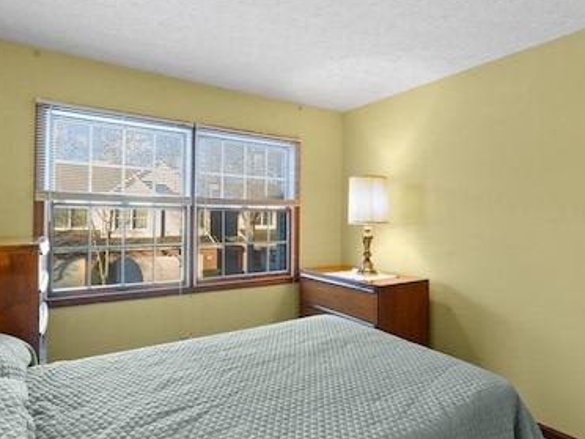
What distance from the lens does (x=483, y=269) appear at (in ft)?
8.93

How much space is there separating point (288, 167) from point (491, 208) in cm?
190

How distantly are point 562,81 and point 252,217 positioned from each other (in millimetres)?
2589

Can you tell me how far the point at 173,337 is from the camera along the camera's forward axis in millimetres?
3286

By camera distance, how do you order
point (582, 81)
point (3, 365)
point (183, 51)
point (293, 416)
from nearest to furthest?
point (293, 416) → point (3, 365) → point (582, 81) → point (183, 51)

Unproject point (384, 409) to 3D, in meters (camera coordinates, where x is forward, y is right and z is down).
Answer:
(1.35, 0.32, 0.64)

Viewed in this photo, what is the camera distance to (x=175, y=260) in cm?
337

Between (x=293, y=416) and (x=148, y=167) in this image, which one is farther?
(x=148, y=167)

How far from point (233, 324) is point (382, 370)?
2.05 m

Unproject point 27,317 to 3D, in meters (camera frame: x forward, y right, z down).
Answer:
(2.07, -1.21, 0.45)

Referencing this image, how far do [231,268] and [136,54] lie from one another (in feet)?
5.88

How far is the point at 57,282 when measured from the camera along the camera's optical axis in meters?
3.01

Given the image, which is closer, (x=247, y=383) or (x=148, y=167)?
(x=247, y=383)

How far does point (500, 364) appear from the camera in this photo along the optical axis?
261 cm

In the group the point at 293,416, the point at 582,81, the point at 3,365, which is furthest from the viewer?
the point at 582,81

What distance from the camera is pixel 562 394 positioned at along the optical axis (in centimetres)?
226

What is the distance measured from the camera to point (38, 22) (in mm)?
2485

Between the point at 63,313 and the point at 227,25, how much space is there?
7.09ft

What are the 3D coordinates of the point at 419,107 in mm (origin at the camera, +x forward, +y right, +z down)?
(3248, 1067, -926)

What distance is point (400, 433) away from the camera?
1205 mm

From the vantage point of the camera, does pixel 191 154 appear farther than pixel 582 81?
Yes

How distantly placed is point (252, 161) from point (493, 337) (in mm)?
2422

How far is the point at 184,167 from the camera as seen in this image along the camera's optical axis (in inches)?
133
